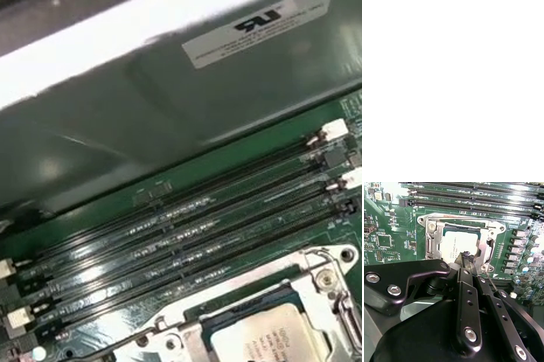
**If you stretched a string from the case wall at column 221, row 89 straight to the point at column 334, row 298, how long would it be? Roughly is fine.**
Roughly 11cm.

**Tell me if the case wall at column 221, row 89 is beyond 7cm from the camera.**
Yes.

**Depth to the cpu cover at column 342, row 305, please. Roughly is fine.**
Roughly 18cm.

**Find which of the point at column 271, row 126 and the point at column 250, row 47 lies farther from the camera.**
The point at column 271, row 126.

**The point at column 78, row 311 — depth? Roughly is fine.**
Roughly 20cm.

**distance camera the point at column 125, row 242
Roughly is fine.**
Roughly 20cm.

